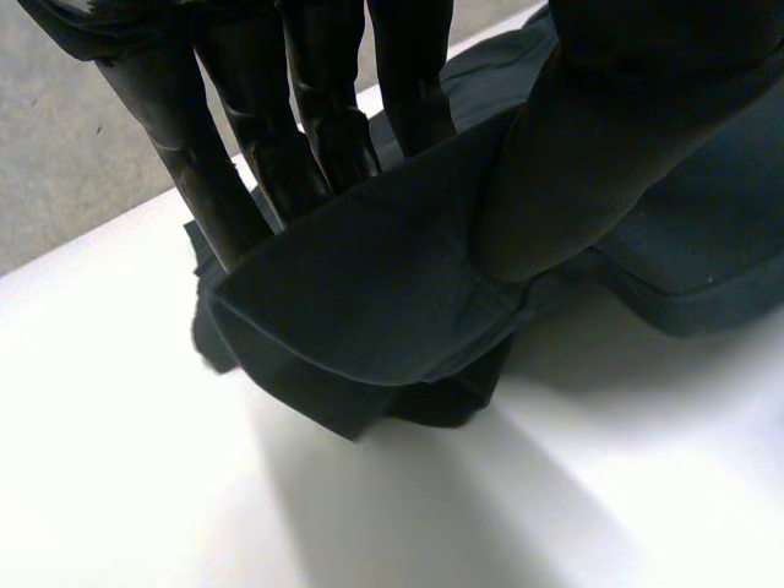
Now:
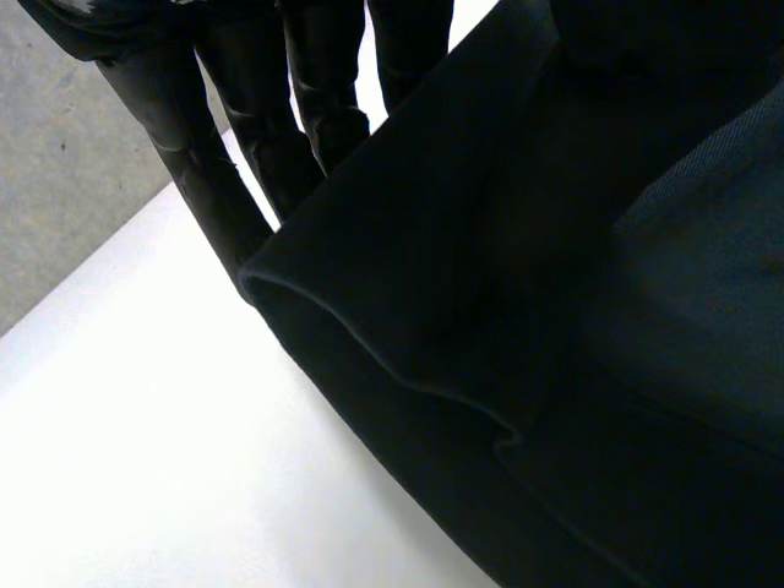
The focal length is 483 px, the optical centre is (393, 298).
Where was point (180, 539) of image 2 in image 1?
[79, 475]
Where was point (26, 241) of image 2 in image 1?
[42, 202]
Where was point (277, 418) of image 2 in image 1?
[191, 396]
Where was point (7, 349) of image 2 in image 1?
out of view
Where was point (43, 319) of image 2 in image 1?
[35, 273]
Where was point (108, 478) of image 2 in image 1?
[40, 416]
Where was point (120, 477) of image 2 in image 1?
[50, 417]
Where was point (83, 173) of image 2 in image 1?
[110, 155]
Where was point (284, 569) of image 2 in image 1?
[150, 511]
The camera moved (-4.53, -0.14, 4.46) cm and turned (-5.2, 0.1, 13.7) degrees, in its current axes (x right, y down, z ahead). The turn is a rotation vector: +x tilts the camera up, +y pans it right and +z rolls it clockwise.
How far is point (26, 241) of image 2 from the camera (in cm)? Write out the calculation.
Match in image 1: (42, 202)
Lens distortion: small
Without the rotation = (42, 202) rotated by (5.2, -0.1, -13.7) degrees = (17, 244)
Disparity in x = 17 - 26 = -9 px, too small to triangulate
Depth by eye ≈ 52.7 cm
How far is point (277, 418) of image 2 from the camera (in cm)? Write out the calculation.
Match in image 1: (191, 396)
Lens distortion: small
Without the rotation = (191, 396) rotated by (5.2, -0.1, -13.7) degrees = (217, 396)
Disparity in x = 217 - 277 = -60 px
Pixels from centre = 217 - 393 = -176 px
Depth = (focal length * move right - pixels from centre * move ahead) / disparity = (483 * (-4.53) - (-176) * 4.46) / (-60) = (-2187.99 - (-784.96)) / (-60) = -1403.03 / (-60) = 23.4 cm
